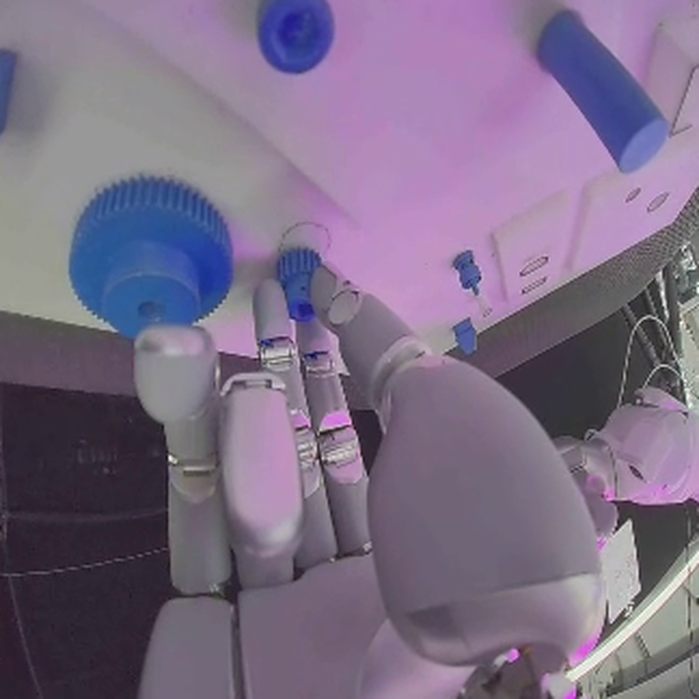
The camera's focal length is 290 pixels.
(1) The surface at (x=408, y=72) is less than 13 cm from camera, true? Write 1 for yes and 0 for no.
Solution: 1
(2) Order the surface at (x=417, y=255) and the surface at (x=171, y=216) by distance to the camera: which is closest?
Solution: The surface at (x=171, y=216).
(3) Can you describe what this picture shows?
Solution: A grey robotic hand reaches over a pale tabletop with several blue parts on it, while another robot hand is partly visible at the right.
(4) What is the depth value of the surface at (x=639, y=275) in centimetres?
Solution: Around 31.8 cm.
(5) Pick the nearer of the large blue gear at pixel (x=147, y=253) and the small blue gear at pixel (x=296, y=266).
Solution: The large blue gear.
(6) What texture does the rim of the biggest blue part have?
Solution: Its rim is ridged with many small, evenly spaced teeth.
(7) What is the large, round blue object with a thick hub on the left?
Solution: It is a blue gear.
